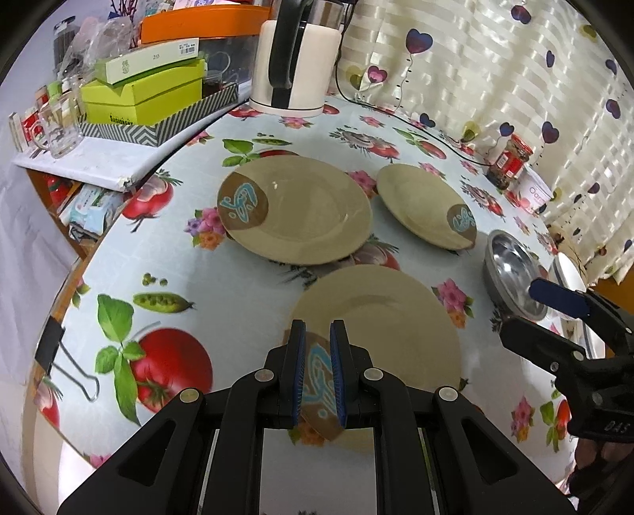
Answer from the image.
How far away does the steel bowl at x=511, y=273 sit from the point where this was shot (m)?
0.260
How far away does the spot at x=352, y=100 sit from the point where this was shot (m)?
0.503
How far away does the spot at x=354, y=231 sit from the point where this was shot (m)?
0.219
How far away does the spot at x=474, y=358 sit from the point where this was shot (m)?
0.189
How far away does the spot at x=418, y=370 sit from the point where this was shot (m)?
0.170
